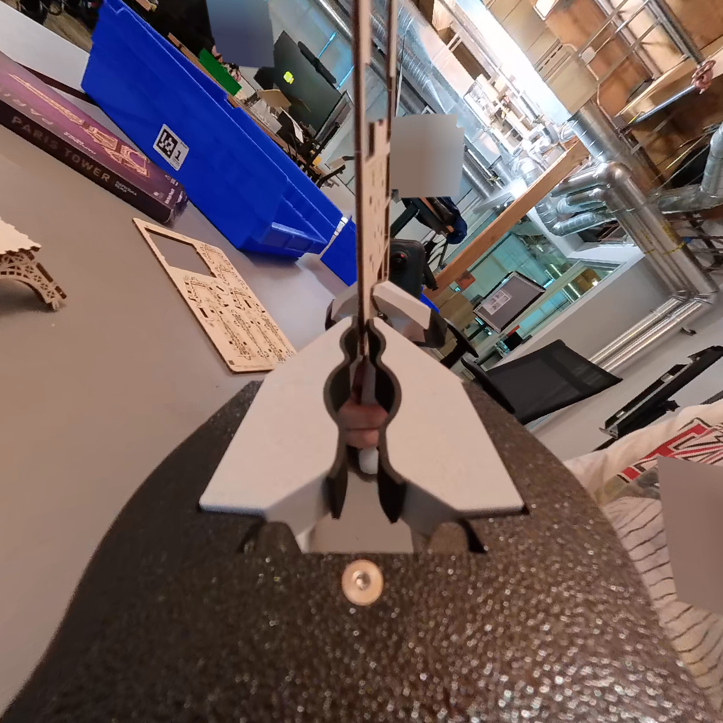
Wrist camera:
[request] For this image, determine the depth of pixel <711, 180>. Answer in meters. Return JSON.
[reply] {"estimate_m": 2.348}
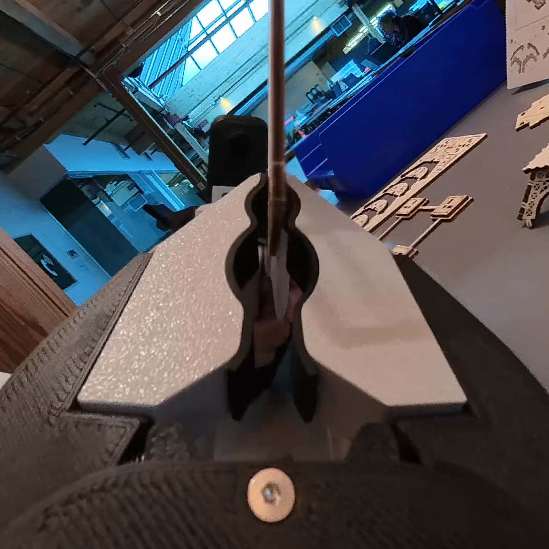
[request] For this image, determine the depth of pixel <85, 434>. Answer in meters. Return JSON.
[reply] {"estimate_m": 0.064}
